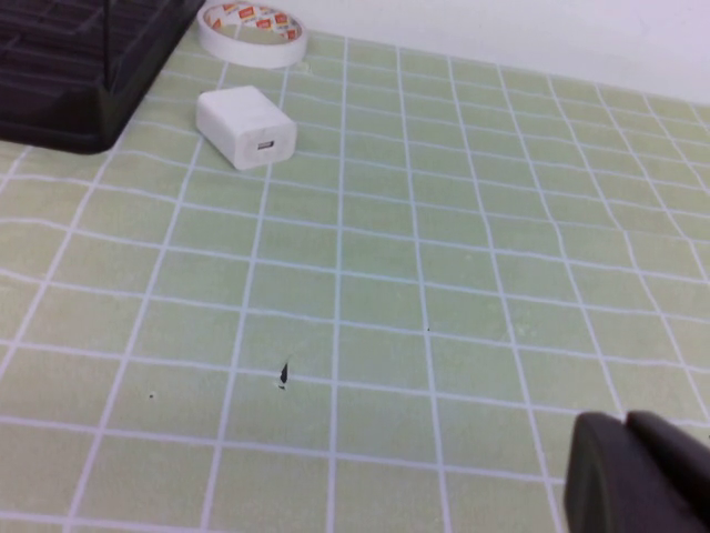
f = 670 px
Q1. Does the point at <224, 112> fall at a range of less than 91cm from the camera?
[A] Yes [B] No
A1. [A]

Q2. Tell me how far into the scene the point at <199, 374> sits, measured from the camera.
[A] 109.5cm [B] 31.4cm [C] 58.6cm
A2. [B]

Q3. I'd like to know which is nearer the camera: the point at <19, 132> or the point at <556, 389>.
[A] the point at <19, 132> [B] the point at <556, 389>
A3. [B]

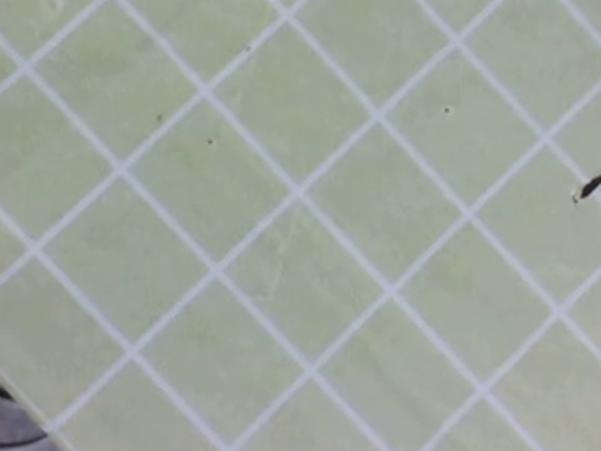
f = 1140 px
Q4. Does the point at <111, 241> fall at a range of less than 68cm from the camera?
[A] Yes [B] No
A4. [A]

Q5. Tell me how far into the scene the point at <241, 260> sits, measured from the camera.
[A] 40.0cm [B] 17.9cm [C] 59.9cm [D] 26.8cm
A5. [A]

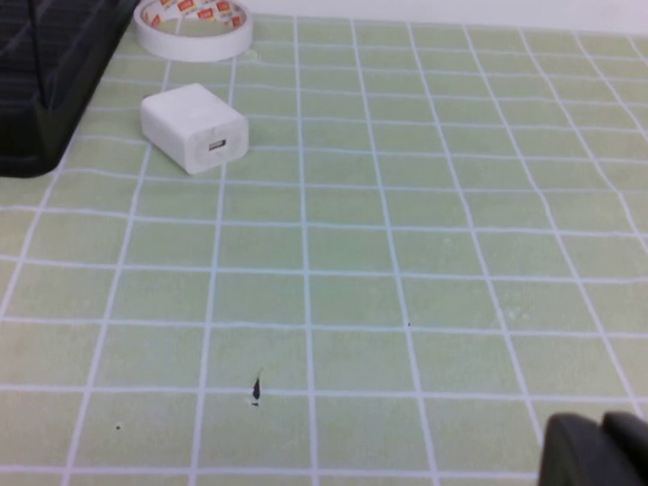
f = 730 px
Q6. Does the point at <336, 321> fall at a range of less than 81cm from the camera?
[A] No [B] Yes
A6. [B]

Q7. Tell me how far into the scene the point at <497, 309> sits, measured from the camera.
[A] 104.9cm [B] 37.9cm [C] 63.1cm
A7. [B]

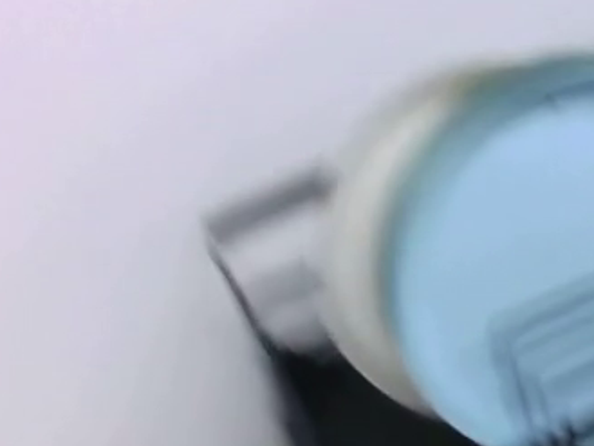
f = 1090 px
Q8. Does the point at <287, 185> fall at a range of less than 80cm from the camera?
[A] No [B] Yes
A8. [B]

Q9. Tell me how far into the scene the point at <212, 264> sits, measured from the camera.
[A] 142.2cm [B] 303.0cm [C] 66.8cm
A9. [C]

